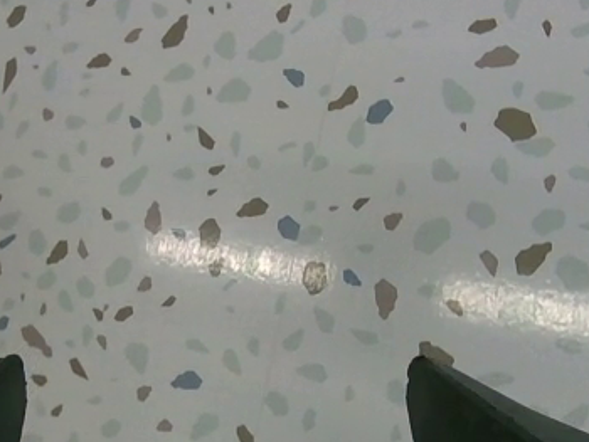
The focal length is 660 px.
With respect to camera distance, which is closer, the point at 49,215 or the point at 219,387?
the point at 219,387

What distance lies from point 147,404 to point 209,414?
41 millimetres

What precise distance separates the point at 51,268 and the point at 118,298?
0.06 metres

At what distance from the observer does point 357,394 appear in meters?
0.35

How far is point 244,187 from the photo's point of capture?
1.298ft

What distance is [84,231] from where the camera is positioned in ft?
1.39

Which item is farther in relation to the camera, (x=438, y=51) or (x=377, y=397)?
(x=438, y=51)

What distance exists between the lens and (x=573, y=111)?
13.84 inches

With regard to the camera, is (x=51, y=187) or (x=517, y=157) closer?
(x=517, y=157)

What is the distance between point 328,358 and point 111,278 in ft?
0.49

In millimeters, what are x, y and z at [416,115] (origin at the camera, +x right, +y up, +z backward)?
(65, 56, -375)

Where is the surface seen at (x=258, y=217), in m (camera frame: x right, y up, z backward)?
(-0.022, 0.001, -0.389)

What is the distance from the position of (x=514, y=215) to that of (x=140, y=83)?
0.24 m

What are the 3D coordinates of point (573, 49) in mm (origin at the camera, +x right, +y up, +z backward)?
(139, 85, -359)

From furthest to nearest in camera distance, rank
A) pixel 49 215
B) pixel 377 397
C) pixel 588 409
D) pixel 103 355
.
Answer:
1. pixel 49 215
2. pixel 103 355
3. pixel 377 397
4. pixel 588 409

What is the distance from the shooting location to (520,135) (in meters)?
0.36

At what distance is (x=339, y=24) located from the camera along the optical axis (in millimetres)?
403

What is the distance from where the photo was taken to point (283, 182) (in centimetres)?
38.9

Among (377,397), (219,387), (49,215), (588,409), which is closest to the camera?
(588,409)

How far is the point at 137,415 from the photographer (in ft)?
1.25

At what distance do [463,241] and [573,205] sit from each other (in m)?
0.05

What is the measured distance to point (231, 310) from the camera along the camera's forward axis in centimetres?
38.0

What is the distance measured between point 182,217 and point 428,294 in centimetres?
15.3
